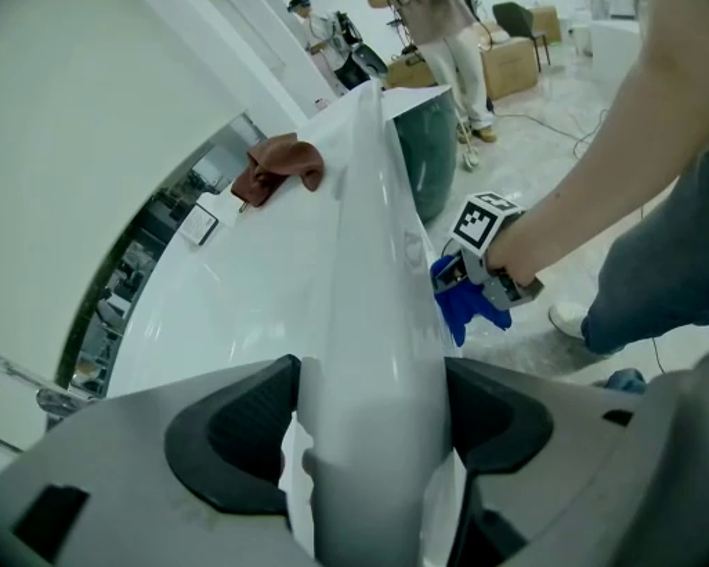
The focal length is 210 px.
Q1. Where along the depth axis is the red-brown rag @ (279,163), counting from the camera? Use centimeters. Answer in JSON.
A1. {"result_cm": 21.9}

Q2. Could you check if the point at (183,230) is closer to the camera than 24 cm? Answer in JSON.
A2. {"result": false}

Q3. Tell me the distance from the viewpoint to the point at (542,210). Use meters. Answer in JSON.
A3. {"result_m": 0.165}

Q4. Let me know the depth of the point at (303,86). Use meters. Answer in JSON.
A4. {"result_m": 1.397}

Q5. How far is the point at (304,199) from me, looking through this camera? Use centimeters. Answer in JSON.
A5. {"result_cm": 21.8}

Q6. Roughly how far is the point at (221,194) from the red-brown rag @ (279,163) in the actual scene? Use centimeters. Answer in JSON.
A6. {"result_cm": 35.6}

